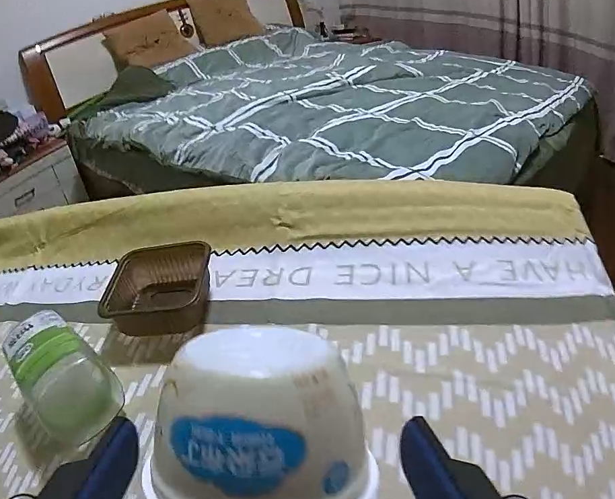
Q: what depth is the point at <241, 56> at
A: about 209.2 centimetres
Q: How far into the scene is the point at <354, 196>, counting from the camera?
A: about 32.1 centimetres
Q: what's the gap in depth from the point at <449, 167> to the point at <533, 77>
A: about 75.8 centimetres
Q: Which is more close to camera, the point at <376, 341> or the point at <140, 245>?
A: the point at <376, 341>
